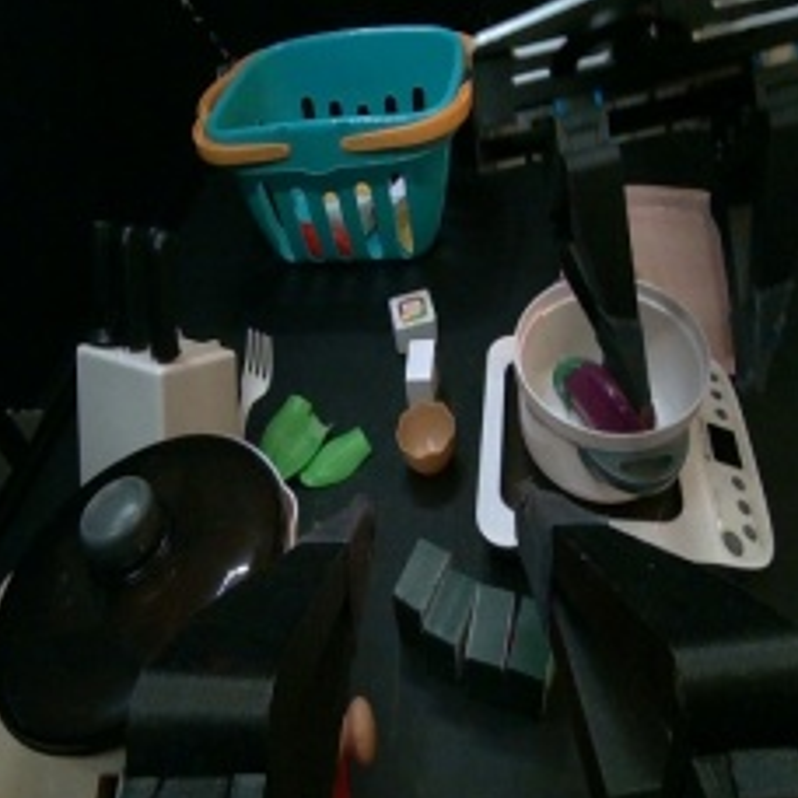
Input: What depth does the camera see the white stove plate at?
(A) 8 cm
(B) 68 cm
(C) 33 cm
(D) 16 cm
Output: C
Input: Which one is farther, camera-wise: the black pan or the basket?
(A) the basket
(B) the black pan
Output: A
Input: Can I get the width of the basket?
(A) 42 cm
(B) 23 cm
Output: B
Input: So how far away from us is the knife block in this picture?
(A) 46 cm
(B) 30 cm
Output: B
Input: how far away is the basket at (x=330, y=134) from the white stove plate at (x=715, y=502)
(A) 60 cm
(B) 22 cm
(C) 36 cm
(D) 100 cm
Output: C
